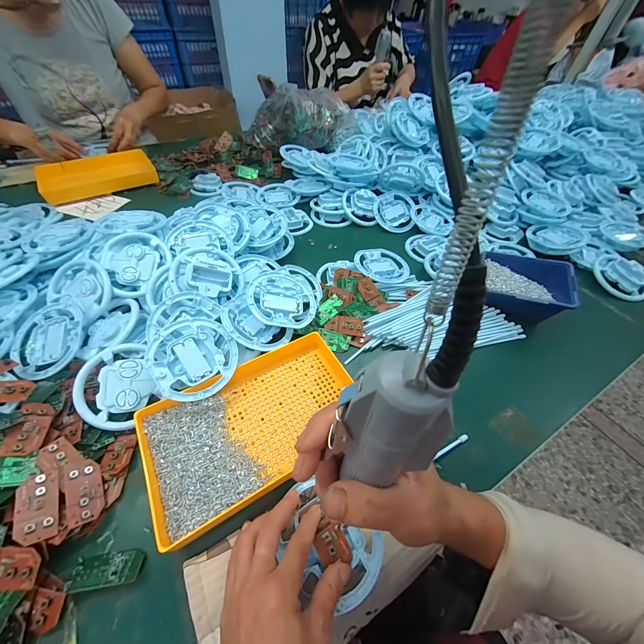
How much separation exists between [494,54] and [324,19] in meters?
1.032

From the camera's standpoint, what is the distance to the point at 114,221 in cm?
47.8

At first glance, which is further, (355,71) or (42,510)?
(355,71)

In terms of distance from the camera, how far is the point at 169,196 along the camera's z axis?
716 millimetres

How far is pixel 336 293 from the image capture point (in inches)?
18.61

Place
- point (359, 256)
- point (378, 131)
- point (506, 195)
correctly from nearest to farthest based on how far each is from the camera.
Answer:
1. point (359, 256)
2. point (506, 195)
3. point (378, 131)

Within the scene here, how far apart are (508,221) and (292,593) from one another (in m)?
0.752

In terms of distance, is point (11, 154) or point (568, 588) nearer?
point (568, 588)

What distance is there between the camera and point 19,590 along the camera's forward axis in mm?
235

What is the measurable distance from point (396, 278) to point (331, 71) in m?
1.076

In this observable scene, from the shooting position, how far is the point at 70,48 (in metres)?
0.738

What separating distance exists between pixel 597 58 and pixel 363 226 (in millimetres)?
1019

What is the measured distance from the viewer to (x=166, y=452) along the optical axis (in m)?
0.312

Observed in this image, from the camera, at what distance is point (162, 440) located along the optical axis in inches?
12.56

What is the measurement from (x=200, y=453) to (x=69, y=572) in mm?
142

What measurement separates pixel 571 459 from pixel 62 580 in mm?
1421

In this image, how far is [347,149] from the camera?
2.376 feet

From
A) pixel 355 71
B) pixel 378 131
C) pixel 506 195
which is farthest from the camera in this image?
pixel 355 71

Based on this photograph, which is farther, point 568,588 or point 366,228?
point 366,228

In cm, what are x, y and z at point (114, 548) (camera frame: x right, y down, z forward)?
(-20.4, 22.3, 27.6)

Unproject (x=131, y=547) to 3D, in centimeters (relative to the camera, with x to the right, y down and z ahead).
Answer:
(-18.7, 22.2, 27.5)

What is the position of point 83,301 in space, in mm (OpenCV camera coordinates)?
(-350, -31, 411)

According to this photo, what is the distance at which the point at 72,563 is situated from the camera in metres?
0.269
